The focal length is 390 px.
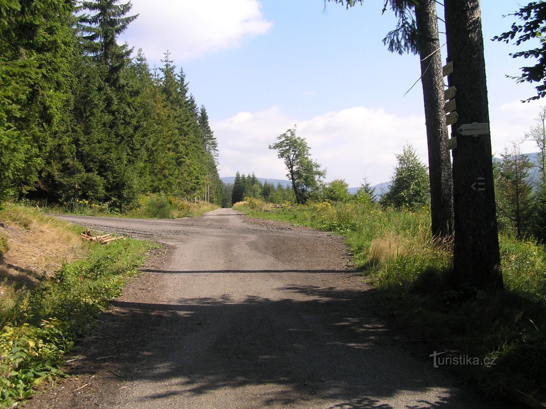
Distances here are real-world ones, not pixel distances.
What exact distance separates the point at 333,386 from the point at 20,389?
2891 millimetres

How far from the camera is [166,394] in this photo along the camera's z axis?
3.66 metres

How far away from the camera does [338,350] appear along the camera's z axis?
4645 mm

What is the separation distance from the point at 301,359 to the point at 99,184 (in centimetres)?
2522

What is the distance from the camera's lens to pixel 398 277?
7402 millimetres

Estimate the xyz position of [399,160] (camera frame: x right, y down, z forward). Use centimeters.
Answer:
(1085, -379, 3356)

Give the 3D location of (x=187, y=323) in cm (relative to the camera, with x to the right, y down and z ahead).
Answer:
(-126, 177, 579)

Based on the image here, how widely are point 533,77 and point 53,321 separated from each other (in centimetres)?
724

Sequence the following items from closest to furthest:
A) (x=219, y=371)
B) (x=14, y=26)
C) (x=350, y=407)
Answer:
1. (x=350, y=407)
2. (x=219, y=371)
3. (x=14, y=26)

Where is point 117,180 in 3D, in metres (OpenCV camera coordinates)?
(-11.09, -1.74, 27.83)

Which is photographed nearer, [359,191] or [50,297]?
[50,297]

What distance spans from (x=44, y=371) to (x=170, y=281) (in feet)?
14.9

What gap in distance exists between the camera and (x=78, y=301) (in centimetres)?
627

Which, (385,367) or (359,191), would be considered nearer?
(385,367)

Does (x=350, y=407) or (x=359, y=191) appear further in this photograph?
(x=359, y=191)

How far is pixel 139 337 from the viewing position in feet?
17.2

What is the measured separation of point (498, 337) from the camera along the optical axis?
429 cm

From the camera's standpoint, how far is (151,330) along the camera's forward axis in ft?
18.1

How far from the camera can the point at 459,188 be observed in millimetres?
5719

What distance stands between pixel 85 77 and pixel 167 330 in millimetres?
24961

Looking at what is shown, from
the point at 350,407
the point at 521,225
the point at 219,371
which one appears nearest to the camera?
the point at 350,407

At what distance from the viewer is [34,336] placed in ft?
15.0

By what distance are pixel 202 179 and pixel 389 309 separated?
2298 inches
